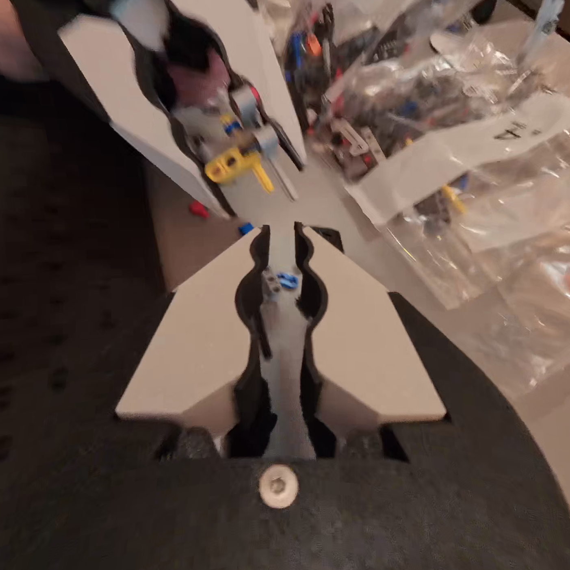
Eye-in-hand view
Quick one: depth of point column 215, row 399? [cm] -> 6.8
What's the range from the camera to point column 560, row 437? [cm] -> 17.8
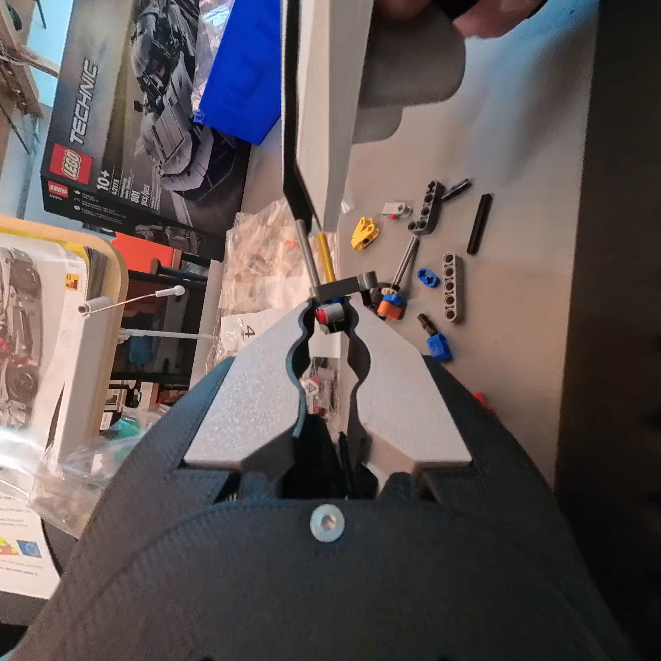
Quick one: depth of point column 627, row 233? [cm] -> 8.9
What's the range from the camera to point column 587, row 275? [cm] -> 9.9
